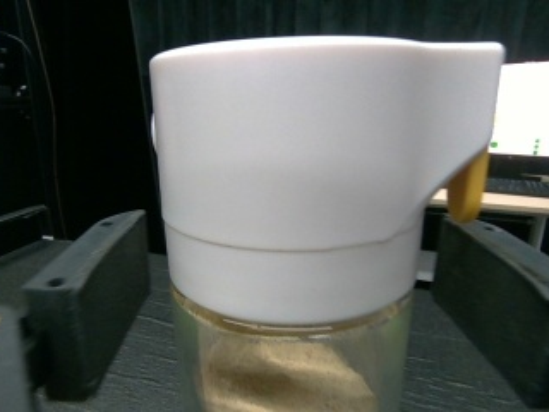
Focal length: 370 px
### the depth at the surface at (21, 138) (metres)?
~1.026 m.

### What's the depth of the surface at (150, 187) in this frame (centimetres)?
~128.1 cm.

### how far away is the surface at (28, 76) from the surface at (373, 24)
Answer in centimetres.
~164.6 cm.

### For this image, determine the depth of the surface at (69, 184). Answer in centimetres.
~115.4 cm.

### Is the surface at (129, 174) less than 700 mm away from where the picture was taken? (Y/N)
N.

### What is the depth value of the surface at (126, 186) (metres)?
~1.243 m.

